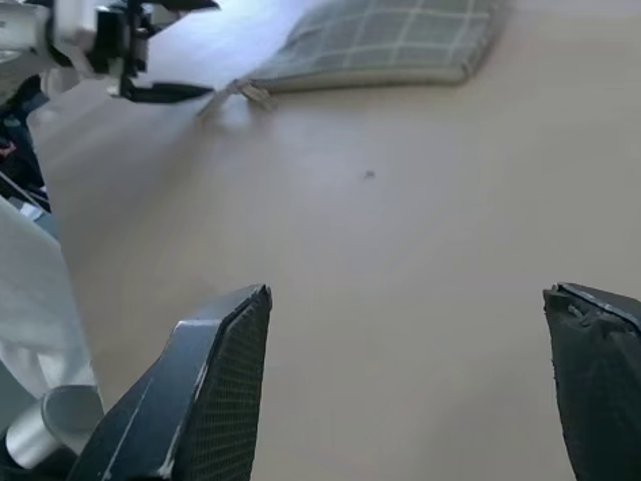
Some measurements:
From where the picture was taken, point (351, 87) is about 0.40 metres away.
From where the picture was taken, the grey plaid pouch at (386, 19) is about 0.41 metres away.
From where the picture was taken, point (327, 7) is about 0.48 metres away.
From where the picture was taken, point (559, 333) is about 0.09 metres away.
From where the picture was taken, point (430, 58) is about 0.35 metres away.
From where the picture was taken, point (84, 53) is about 0.45 metres away.
